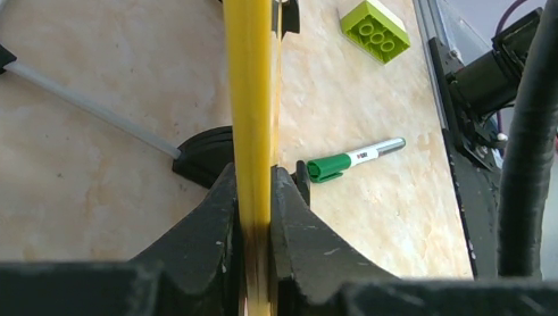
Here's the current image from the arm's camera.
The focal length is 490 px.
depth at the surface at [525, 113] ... 3.5 inches
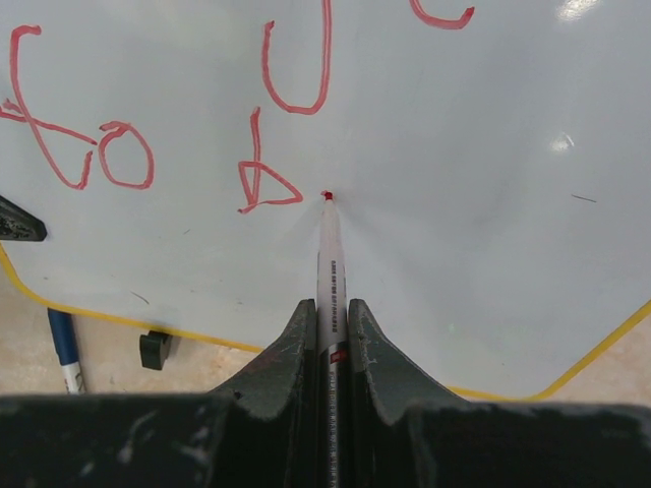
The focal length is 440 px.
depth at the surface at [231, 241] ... 8.8 inches
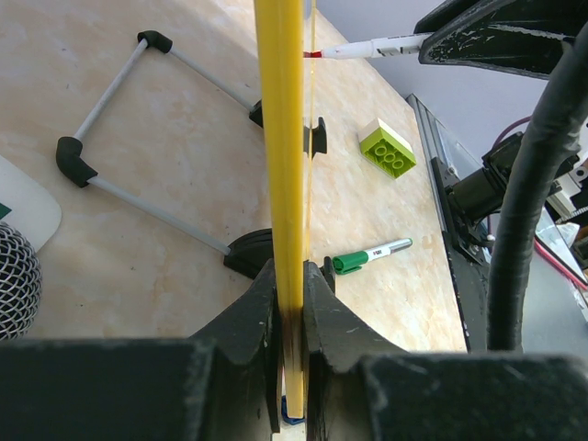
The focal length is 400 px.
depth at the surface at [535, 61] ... 8.8 inches
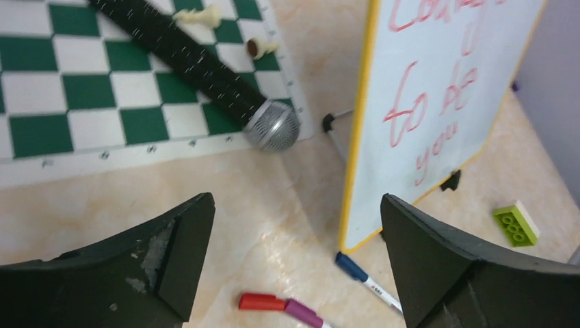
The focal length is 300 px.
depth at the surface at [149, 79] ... 11.2 inches
